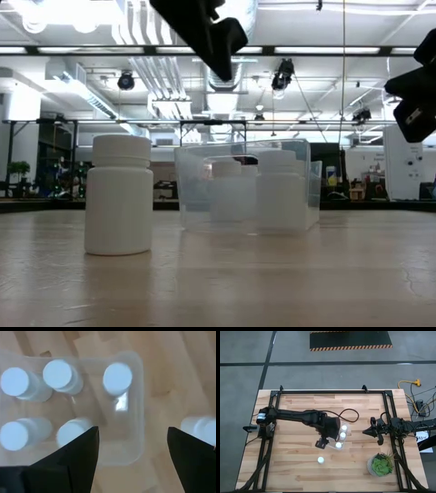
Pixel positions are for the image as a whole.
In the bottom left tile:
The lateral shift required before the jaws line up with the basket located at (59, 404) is 106 mm left.
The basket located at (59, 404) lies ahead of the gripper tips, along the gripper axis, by 143 mm.
